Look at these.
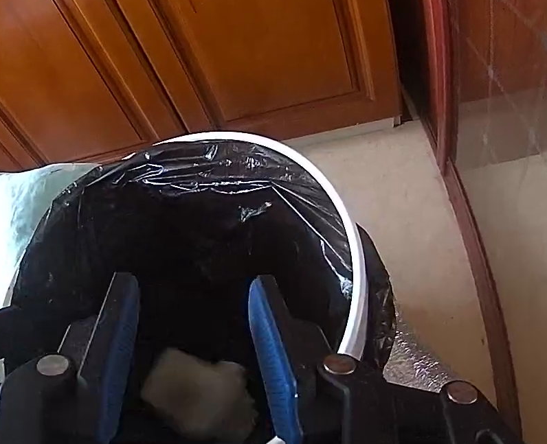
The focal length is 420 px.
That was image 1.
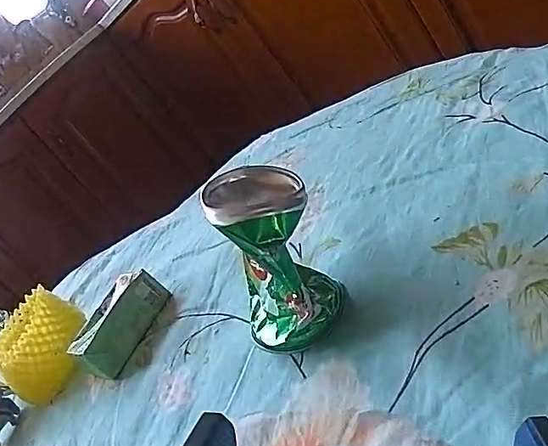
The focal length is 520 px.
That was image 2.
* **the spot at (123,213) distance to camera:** 1481 millimeters
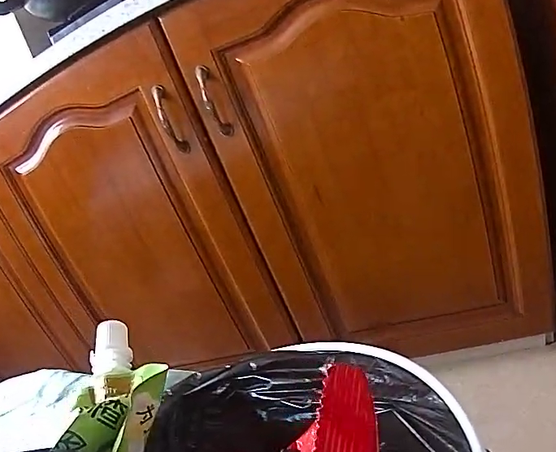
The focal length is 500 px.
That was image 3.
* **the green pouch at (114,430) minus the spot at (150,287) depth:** -713 millimeters
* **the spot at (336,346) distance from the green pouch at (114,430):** 117 millimeters
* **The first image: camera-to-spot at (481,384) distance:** 568 millimeters
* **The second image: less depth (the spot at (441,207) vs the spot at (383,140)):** the spot at (441,207)
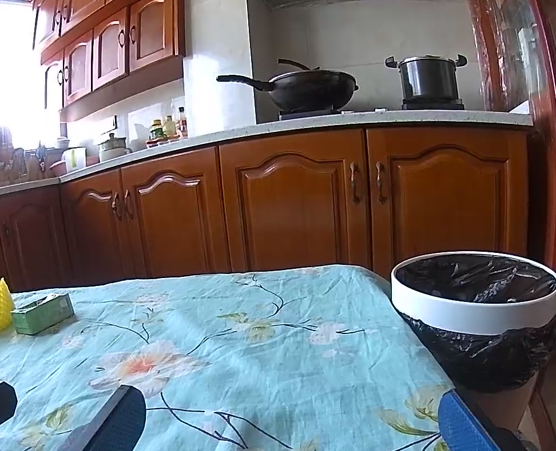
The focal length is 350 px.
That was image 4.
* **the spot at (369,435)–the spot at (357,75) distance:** 1509 millimeters
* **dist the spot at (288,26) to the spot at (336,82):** 596 millimeters
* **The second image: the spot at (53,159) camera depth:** 1359 millimeters
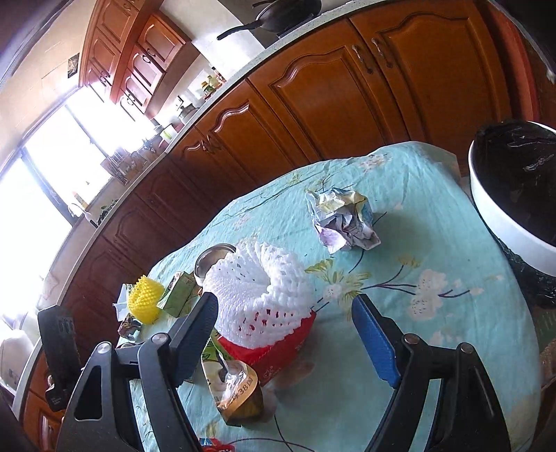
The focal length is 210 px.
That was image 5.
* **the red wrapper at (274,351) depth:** 145 millimeters
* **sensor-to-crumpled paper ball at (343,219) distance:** 189 millimeters
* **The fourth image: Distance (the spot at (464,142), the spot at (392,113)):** 205 millimeters
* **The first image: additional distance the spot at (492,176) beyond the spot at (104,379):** 458 millimeters
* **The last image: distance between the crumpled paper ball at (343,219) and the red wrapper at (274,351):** 127 millimeters
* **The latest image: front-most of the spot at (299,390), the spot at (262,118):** the spot at (299,390)
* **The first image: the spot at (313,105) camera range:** 831 millimeters
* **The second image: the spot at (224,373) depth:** 282 millimeters
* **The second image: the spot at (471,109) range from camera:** 319 millimeters
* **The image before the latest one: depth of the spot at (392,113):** 865 millimeters
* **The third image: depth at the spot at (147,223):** 823 millimeters
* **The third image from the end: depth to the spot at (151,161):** 768 millimeters
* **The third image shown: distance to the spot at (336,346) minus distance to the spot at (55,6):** -629 millimeters
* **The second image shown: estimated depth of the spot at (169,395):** 304 millimeters
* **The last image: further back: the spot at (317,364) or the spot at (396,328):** the spot at (317,364)
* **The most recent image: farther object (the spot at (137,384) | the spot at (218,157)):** the spot at (218,157)
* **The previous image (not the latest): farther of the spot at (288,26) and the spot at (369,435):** the spot at (288,26)
